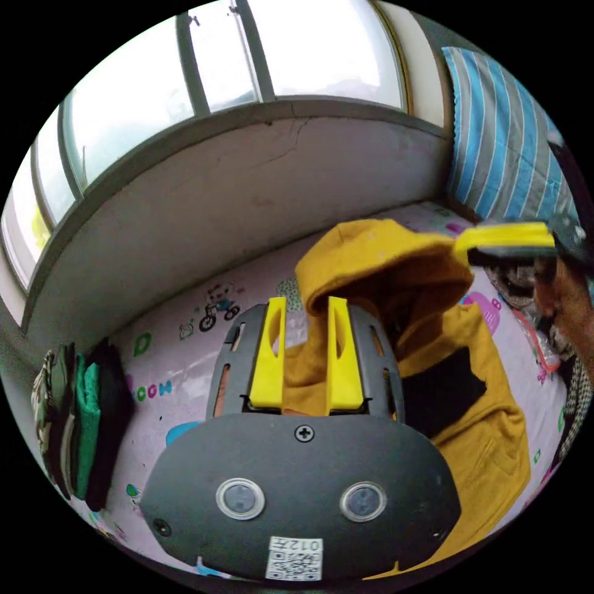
Work out how far the spot at x=367, y=182 is from the camera's viewpoint. Answer in a sentence. -> The range from the camera to the spot at x=367, y=182 is 60.5 centimeters.
At what distance from the camera does the spot at x=390, y=192 appear? Answer in a sentence. -> The z-distance from the camera to the spot at x=390, y=192 is 67.5 centimeters.
How far away from the viewer does the spot at x=289, y=227 sit? Answer in a sentence. -> The z-distance from the camera to the spot at x=289, y=227 is 63.2 centimeters.
Which has the larger distance to the camera, the spot at x=441, y=217 or the spot at x=226, y=240? Answer in a sentence. -> Of the spot at x=441, y=217 and the spot at x=226, y=240, the one with the larger depth is the spot at x=441, y=217.
What is the depth value of the spot at x=299, y=171? Answer in a sentence. -> The spot at x=299, y=171 is at a depth of 49.0 centimeters.
If I'm looking through this camera, how far away is the spot at x=153, y=304? Answer in a sentence. -> The scene depth at the spot at x=153, y=304 is 58.5 centimeters.
